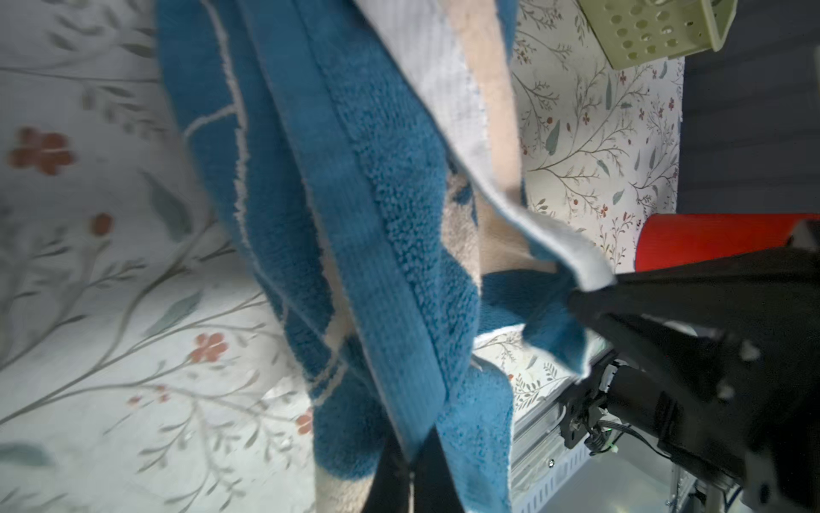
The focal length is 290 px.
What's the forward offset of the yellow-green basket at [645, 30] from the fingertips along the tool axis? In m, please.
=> 0.251 m.
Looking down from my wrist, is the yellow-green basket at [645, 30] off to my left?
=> No.
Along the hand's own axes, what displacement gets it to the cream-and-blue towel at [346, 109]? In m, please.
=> Left 0.016 m, then up 0.086 m, then forward 0.022 m.
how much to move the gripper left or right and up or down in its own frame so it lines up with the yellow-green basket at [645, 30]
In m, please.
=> Right 0.215 m, then up 0.142 m.
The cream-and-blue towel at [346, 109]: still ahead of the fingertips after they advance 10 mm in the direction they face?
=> Yes.
